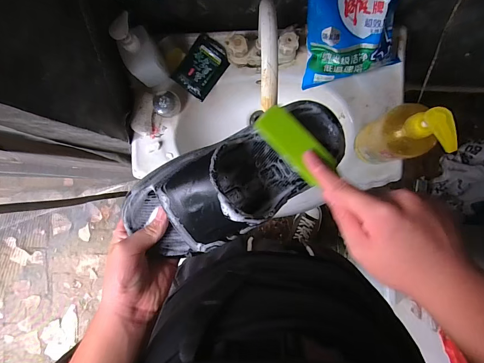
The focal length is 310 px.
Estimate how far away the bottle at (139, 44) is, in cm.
59.7
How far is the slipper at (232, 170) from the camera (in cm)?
35.6
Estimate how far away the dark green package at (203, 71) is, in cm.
68.8
